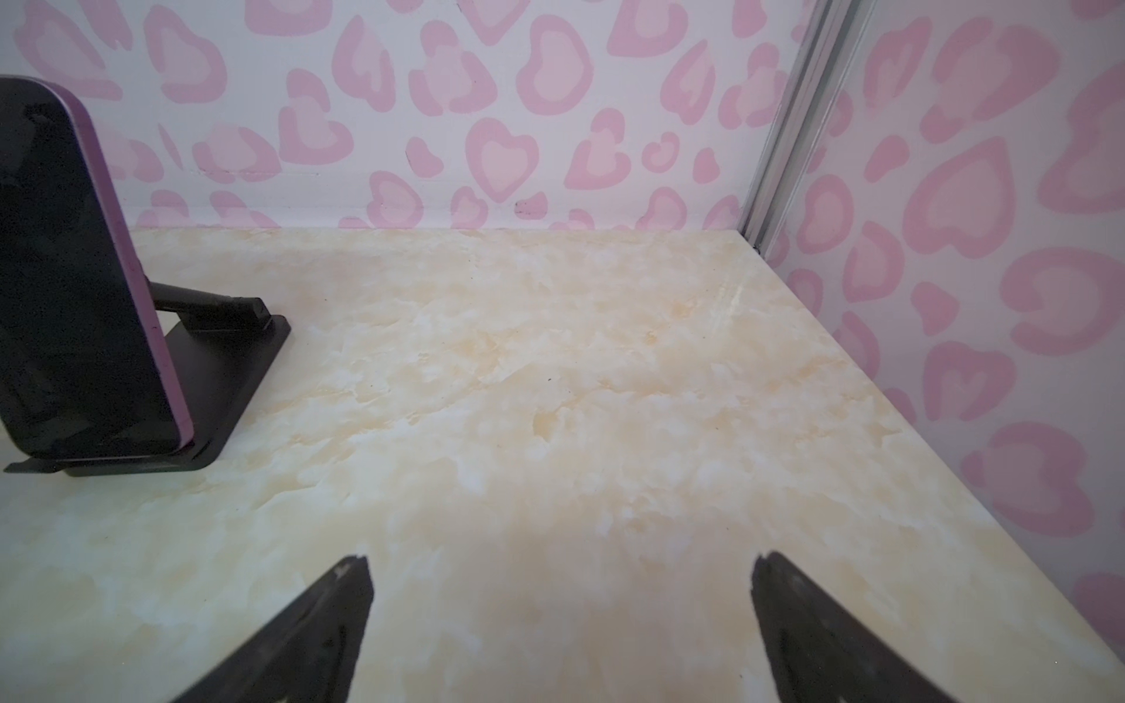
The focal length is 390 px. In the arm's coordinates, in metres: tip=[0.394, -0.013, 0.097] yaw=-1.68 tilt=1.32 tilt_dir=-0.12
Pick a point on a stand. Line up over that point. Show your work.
Stand: pixel (224, 340)
Spot straight below the gripper: (546, 678)
Gap right in the picture ≈ -0.215 m
Gap up in the picture ≈ 0.167 m
Picture right, in the arm's axes = (cos(yaw), sin(yaw)) = (cos(-1.68), sin(-1.68)) = (-0.109, -0.994)
Picture up, in the arm's axes = (-sin(yaw), cos(yaw)) = (0.994, -0.109)
Move = gap right × picture right + gap up × picture up = -0.215 × (-0.109, -0.994) + 0.167 × (0.994, -0.109) = (0.189, 0.196) m
Target = tip + move = (0.394, -0.013) + (0.189, 0.196) = (0.583, 0.183) m
Distance to move = √(0.189² + 0.196²) = 0.272 m
Already lined up (within 0.02 m)? 0.272 ≥ 0.02, so no
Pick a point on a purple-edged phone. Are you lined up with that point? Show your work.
Purple-edged phone: pixel (91, 396)
Spot straight below the gripper: (546, 678)
Gap right in the picture ≈ -0.207 m
Gap up in the picture ≈ 0.086 m
Picture right, in the arm's axes = (cos(yaw), sin(yaw)) = (cos(-1.68), sin(-1.68)) = (-0.109, -0.994)
Picture up, in the arm's axes = (-sin(yaw), cos(yaw)) = (0.994, -0.109)
Move = gap right × picture right + gap up × picture up = -0.207 × (-0.109, -0.994) + 0.086 × (0.994, -0.109) = (0.108, 0.196) m
Target = tip + move = (0.394, -0.013) + (0.108, 0.196) = (0.502, 0.183) m
Distance to move = √(0.108² + 0.196²) = 0.224 m
Lined up (within 0.02 m)? 0.224 ≥ 0.02, so no
